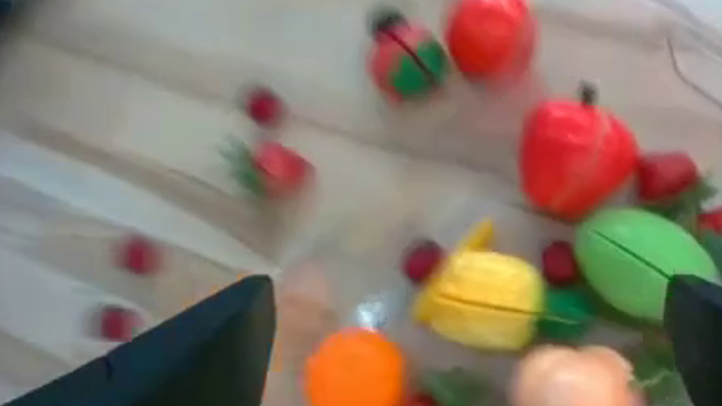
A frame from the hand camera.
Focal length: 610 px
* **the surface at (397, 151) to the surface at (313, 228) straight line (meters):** 0.07
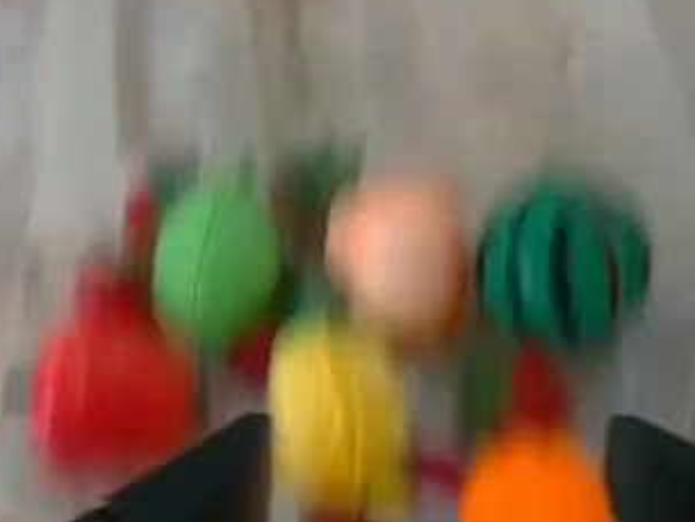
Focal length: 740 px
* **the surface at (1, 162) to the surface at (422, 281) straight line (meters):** 0.24
